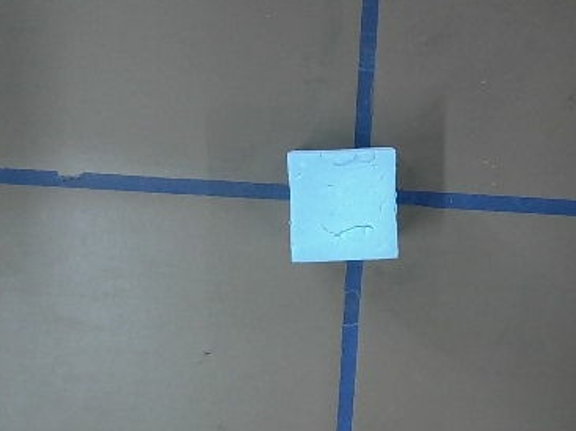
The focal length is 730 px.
[request] What is the distance between the camera and the spot at [462, 237]? Round it. Spell it out.
[reply] forty-five centimetres
[request] Say the depth of the spot at [335, 212]. Round it. Spell it out.
[reply] forty centimetres
[request] I'd like the distance from the camera to the spot at [298, 60]. Round it. Spell it out.
[reply] forty-five centimetres
[request] Work out how far the spot at [168, 181] is from the camera's viewpoint. Round it. Spell it out.
[reply] forty-six centimetres
[request] Find the depth of the spot at [524, 273]. Round it. Spell it out.
[reply] forty-five centimetres
[request] Please report the distance between the lens and the spot at [501, 115]. Round it. Spell it out.
[reply] forty-four centimetres
